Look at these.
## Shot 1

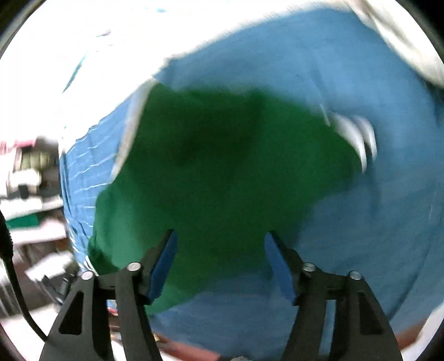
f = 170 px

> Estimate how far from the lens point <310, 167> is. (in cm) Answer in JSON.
{"estimate_cm": 16.9}
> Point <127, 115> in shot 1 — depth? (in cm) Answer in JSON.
{"estimate_cm": 30.1}
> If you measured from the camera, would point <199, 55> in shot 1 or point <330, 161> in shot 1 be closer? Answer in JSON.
{"estimate": "point <330, 161> in shot 1"}
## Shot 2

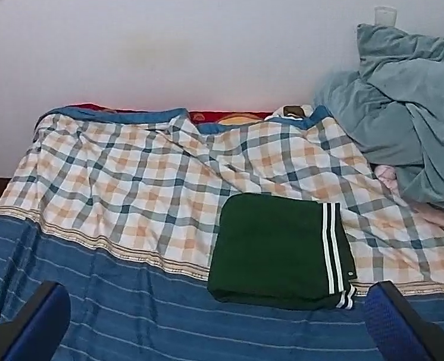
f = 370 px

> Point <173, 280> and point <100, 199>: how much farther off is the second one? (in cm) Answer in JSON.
{"estimate_cm": 18.2}
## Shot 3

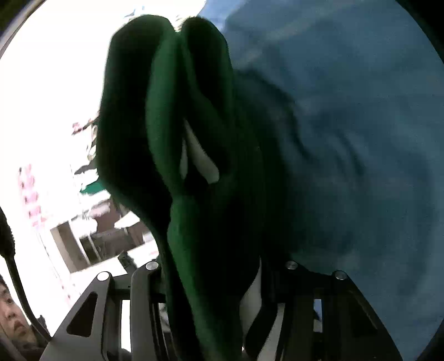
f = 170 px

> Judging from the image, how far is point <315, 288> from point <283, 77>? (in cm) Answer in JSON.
{"estimate_cm": 10.3}
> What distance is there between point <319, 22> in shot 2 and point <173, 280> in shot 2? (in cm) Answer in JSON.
{"estimate_cm": 89.7}
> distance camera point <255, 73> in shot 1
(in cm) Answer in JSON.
{"estimate_cm": 18.7}
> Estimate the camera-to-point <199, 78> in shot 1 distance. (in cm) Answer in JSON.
{"estimate_cm": 22.3}
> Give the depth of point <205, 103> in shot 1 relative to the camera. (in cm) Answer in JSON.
{"estimate_cm": 21.6}
